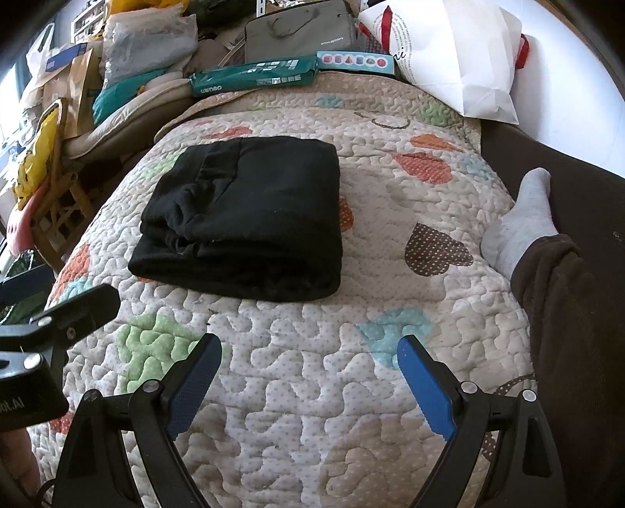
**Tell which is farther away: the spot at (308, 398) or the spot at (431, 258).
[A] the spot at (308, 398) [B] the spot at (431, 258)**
B

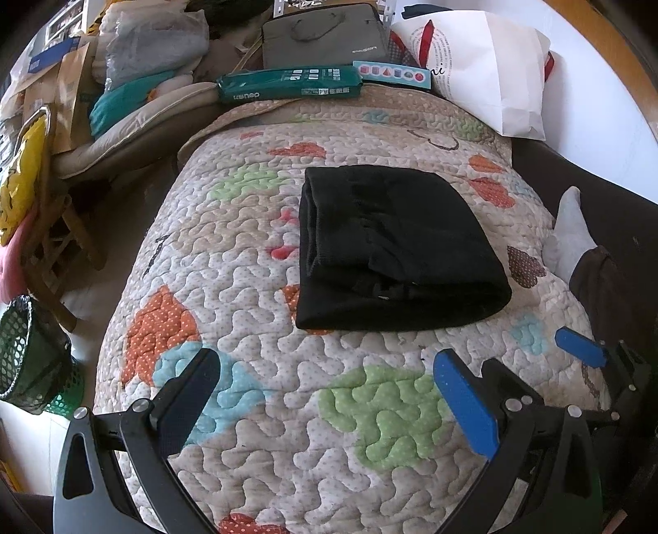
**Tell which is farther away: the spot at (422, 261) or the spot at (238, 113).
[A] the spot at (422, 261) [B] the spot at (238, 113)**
B

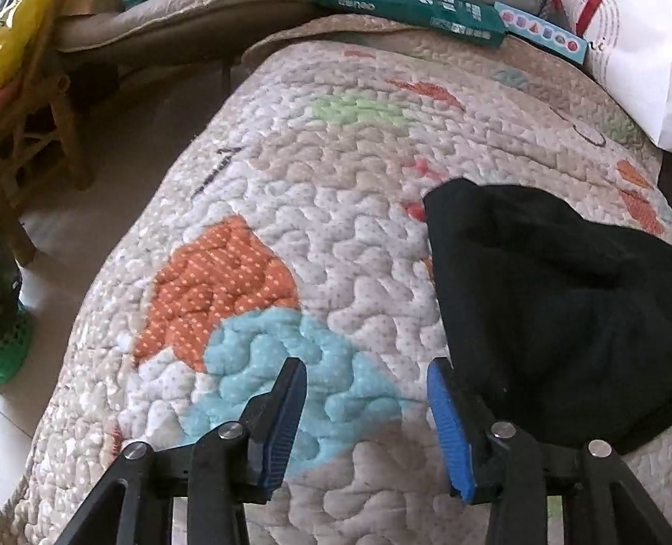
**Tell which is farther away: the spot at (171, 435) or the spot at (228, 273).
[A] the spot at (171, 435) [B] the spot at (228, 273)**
B

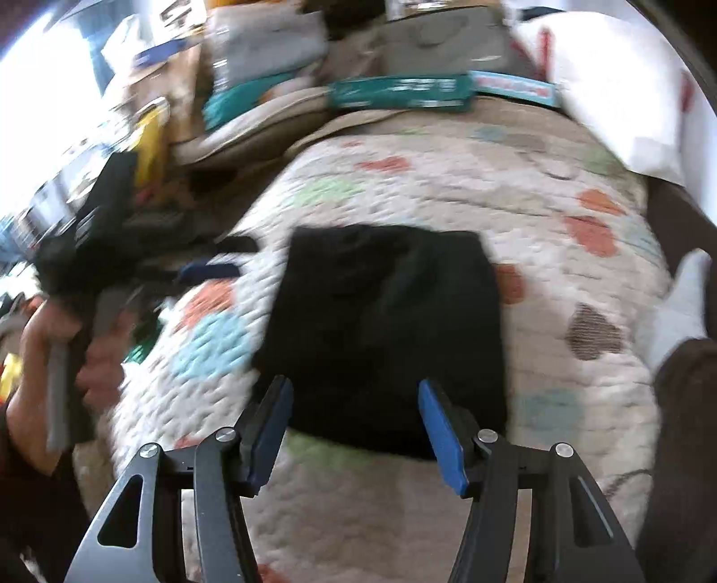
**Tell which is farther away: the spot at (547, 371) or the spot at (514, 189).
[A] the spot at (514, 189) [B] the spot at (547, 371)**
A

